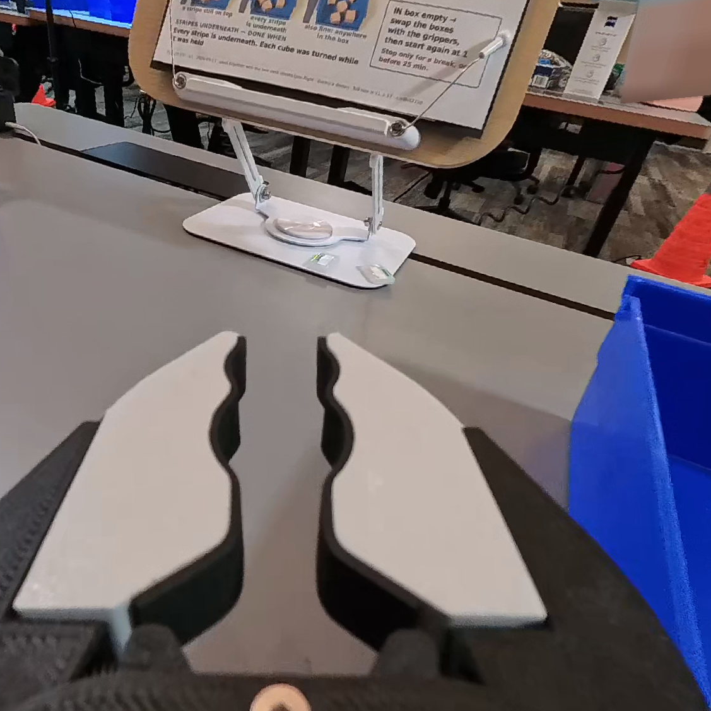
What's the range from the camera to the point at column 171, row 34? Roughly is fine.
The depth is 0.42 m.
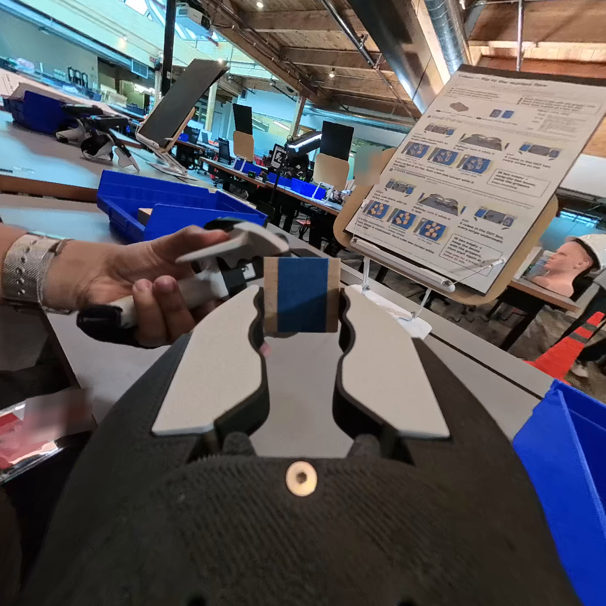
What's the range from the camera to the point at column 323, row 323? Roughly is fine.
The depth is 0.13 m.
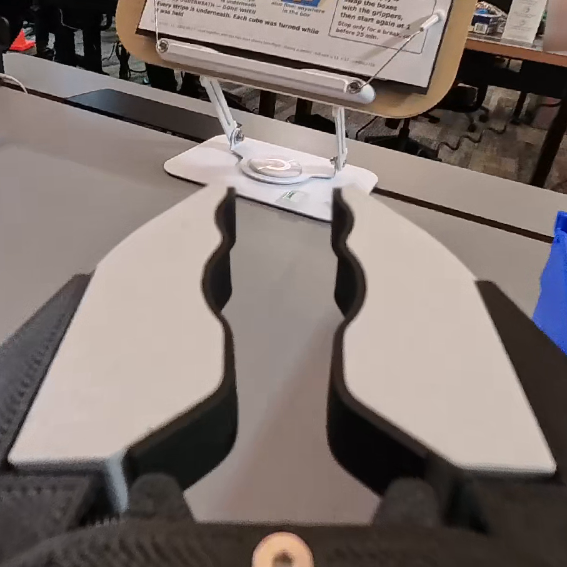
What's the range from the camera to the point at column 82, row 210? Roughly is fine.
The depth is 0.46 m.
